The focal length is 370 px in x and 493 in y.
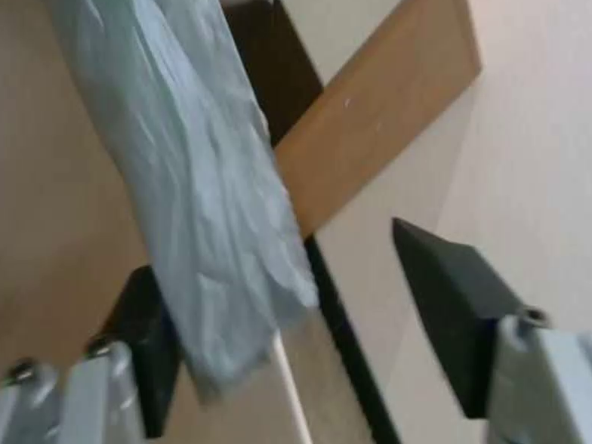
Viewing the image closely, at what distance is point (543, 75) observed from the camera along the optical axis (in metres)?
0.602

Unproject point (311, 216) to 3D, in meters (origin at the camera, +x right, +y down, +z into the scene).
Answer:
(0.028, -0.008, 0.700)

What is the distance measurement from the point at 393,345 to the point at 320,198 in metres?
0.258

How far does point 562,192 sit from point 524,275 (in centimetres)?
10.9

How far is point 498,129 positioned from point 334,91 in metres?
0.355

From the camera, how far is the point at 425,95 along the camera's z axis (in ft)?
1.892

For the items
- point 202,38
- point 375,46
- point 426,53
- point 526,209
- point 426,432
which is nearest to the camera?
point 202,38

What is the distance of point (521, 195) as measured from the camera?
61.6cm

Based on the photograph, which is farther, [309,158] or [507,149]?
[507,149]

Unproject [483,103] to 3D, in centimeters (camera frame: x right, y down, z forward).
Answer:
(31.8, -15.2, 64.4)

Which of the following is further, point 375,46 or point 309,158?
point 309,158

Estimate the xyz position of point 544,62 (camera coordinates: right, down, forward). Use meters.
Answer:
(0.392, -0.190, 0.601)

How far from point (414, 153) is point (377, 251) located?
0.514ft

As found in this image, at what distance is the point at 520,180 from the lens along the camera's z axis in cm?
61.6

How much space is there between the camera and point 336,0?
0.428 metres

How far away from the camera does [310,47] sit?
44.6 cm

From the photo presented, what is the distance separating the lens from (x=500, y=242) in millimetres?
629

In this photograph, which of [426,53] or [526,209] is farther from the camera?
[526,209]

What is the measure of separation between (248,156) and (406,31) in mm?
363

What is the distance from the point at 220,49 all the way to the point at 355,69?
33.1cm

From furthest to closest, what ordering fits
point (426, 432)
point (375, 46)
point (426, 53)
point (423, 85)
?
point (426, 432), point (423, 85), point (426, 53), point (375, 46)

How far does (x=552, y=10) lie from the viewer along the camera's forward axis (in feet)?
1.957

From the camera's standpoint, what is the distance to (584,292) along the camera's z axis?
0.574m
